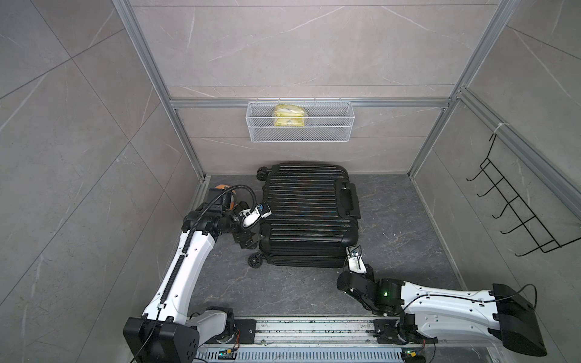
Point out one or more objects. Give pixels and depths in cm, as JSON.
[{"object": "white wire mesh basket", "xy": [278, 122], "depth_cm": 88.1}]
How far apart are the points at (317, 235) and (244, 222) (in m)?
0.248
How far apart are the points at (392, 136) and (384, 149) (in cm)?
9.3
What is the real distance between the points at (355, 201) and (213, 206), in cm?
53.0
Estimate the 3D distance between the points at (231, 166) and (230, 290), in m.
0.667
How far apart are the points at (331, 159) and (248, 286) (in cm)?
75.1
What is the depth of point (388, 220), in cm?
104.5
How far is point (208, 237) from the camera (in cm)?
49.2
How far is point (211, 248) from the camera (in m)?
0.506
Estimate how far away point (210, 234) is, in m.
0.502
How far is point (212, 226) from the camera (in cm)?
51.6
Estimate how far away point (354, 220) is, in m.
0.807
